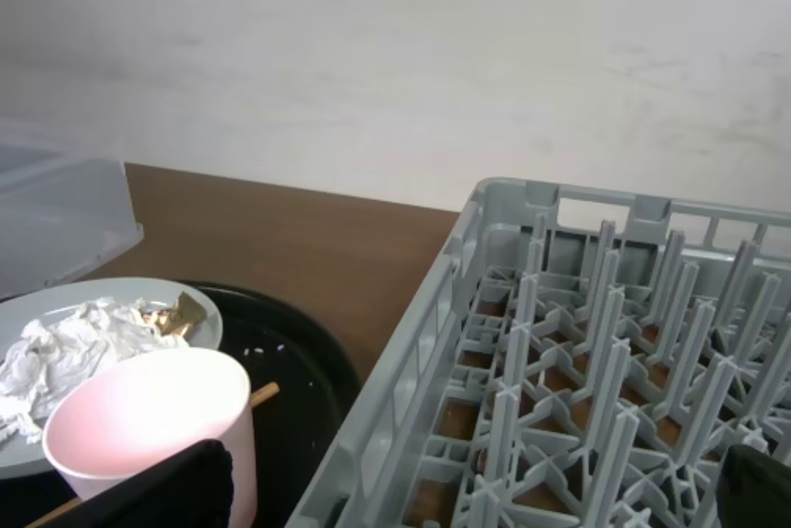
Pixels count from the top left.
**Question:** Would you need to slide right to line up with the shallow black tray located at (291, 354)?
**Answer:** no

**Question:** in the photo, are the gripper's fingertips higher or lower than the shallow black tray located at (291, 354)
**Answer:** lower

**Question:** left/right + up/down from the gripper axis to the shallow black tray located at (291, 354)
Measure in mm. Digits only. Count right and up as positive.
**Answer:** [-137, -136]

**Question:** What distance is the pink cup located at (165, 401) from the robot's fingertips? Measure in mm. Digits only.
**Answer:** 217

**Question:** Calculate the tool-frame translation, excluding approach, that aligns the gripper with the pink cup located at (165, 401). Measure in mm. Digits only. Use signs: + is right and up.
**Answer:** [-152, -86]

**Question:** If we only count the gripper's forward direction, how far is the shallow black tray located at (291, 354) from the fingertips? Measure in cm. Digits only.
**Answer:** 25.0

